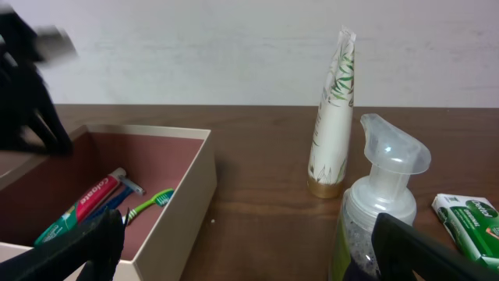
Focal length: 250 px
Is the bottle at x=378, y=194 at a distance of more than 3 inches from the gripper's fingertips, in a straight line? Write 1 for yes and 0 for no.
1
What sideways direction in this view does the toothpaste tube at x=101, y=190 need to be moved for it to be in line with the gripper?
right
Compared with the toothpaste tube at x=101, y=190, is the bottle at x=378, y=194 closer to the camera or farther from it?
closer
